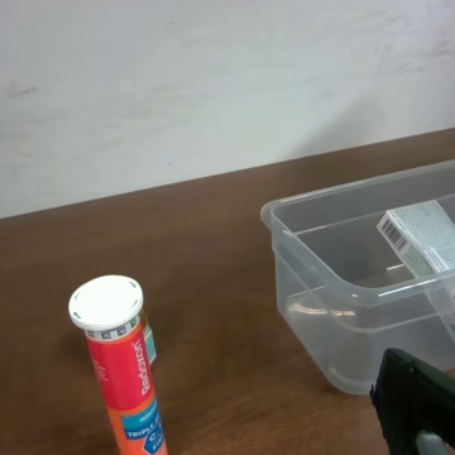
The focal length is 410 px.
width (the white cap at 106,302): 3 centimetres.
